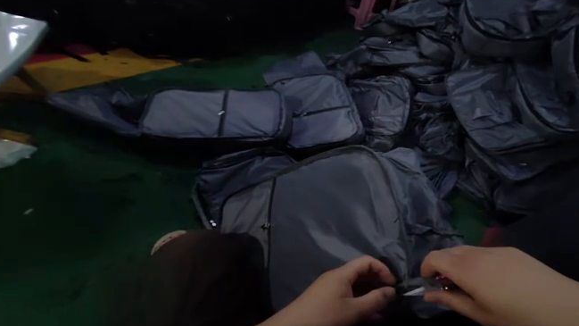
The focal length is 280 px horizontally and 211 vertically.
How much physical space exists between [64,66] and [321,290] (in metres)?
1.671

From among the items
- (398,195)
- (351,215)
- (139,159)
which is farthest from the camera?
(139,159)

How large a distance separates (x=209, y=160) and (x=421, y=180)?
0.823m

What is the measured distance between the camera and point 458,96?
3.130 ft

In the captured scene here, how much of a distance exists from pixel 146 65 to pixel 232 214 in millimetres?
1313

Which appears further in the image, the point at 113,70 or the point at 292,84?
the point at 113,70

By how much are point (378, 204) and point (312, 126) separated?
0.855 m

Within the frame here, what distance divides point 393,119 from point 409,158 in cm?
77.7

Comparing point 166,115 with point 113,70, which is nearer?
point 166,115

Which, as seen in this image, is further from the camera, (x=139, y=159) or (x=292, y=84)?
(x=292, y=84)

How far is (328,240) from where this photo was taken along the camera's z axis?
1.277 feet

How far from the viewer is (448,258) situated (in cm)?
21.2

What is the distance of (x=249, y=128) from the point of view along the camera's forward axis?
1.106 m

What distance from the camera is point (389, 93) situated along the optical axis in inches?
46.15

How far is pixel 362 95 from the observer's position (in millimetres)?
1254

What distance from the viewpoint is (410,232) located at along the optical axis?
0.309 m

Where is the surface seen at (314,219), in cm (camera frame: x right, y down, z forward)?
(3.8, 11.2, 42.6)

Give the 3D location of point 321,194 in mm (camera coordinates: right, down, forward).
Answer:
(50, 64, 434)

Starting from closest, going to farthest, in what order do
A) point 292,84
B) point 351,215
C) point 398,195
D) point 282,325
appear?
1. point 282,325
2. point 398,195
3. point 351,215
4. point 292,84

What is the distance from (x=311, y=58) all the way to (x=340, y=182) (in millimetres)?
1303

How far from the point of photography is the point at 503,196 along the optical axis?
38.27 inches

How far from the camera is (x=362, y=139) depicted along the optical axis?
3.744 ft

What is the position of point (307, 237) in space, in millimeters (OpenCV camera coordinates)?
(27, 145, 422)
